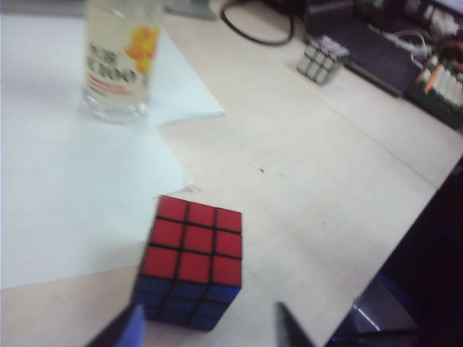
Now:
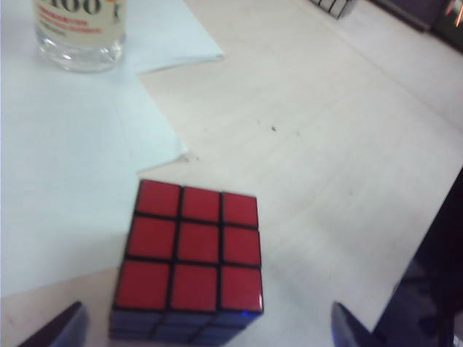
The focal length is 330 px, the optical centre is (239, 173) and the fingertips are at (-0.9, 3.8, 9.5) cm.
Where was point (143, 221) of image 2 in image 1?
[161, 222]
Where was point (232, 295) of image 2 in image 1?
[219, 275]
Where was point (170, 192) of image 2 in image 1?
[180, 204]
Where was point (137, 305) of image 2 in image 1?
[156, 273]
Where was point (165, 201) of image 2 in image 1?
[177, 210]
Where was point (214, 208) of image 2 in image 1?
[210, 217]
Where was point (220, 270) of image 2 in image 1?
[212, 258]
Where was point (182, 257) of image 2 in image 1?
[187, 247]
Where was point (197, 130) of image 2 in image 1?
[200, 169]
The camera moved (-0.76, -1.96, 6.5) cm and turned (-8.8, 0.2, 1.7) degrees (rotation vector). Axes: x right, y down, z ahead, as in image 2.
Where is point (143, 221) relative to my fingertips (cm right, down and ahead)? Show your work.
In image 1: (161, 222)
Lens distortion: small
Corrected for the turn = (161, 222) rotated by (8.8, -0.2, -1.7) degrees = (161, 173)
Shift in y = 173 - 221 = -48 px
Pixels from centre = 173 - 173 = 0 px
Depth = (focal length * move down - pixels from centre * move ahead) / shift = (330 * (-1.96) - 0 * 6.5) / (-48) = (-646.8 - 0) / (-48) = -646.8 / (-48) = 13.5 cm
Right of the camera = (x - centre x) * depth / focal length = (143 - 239) * 13.5 / 330 = -3.9 cm
Down from the camera = (y - centre y) * depth / focal length = (221 - 173) * 13.5 / 330 = 2.0 cm
From the fingertips = (right, down, depth) - fingertips = (-3.9, 2.0, 13.5) - (-0.9, 3.8, 9.5) = (-3.0, -1.8, 4.0) cm
Between the fingers? no
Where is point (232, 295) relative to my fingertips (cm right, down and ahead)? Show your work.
In image 1: (219, 275)
Lens distortion: small
Corrected for the turn = (219, 275) rotated by (8.8, -0.2, -1.7) degrees = (221, 222)
Shift in y = 222 - 295 = -73 px
Pixels from centre = 222 - 173 = 49 px
Depth = (focal length * move down - pixels from centre * move ahead) / shift = (330 * (-1.96) - 49 * 6.5) / (-73) = (-646.8 - 318.5) / (-73) = -965.3 / (-73) = 13.2 cm
Right of the camera = (x - centre x) * depth / focal length = (232 - 239) * 13.2 / 330 = -0.3 cm
Down from the camera = (y - centre y) * depth / focal length = (295 - 173) * 13.2 / 330 = 4.9 cm
From the fingertips = (right, down, depth) - fingertips = (-0.3, 4.9, 13.2) - (-0.9, 3.8, 9.5) = (0.6, 1.1, 3.7) cm
Between the fingers? no
